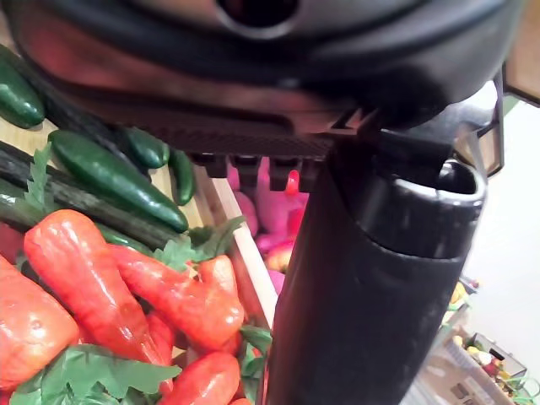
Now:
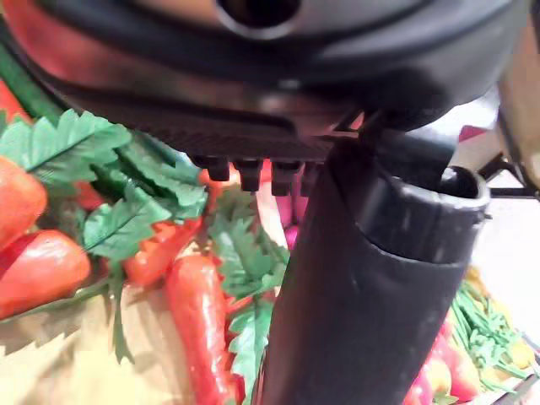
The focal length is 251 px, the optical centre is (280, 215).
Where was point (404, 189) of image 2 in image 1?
on the gripper
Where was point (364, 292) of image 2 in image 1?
on the gripper
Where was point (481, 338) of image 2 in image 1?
hidden
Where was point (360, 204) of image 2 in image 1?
on the gripper
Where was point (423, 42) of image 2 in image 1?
on the gripper
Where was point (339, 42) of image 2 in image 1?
on the gripper
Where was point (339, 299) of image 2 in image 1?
on the gripper
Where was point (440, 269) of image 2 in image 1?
on the gripper
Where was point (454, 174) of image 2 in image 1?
on the gripper
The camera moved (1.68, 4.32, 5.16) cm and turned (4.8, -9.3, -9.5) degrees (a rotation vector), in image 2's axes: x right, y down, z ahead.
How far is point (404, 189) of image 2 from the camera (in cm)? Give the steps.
In image 1: it moves with the camera, so can't triangulate
Depth by eye: about 4.5 cm
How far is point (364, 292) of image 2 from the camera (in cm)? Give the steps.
In image 1: it moves with the camera, so can't triangulate
Depth by eye: about 5.2 cm
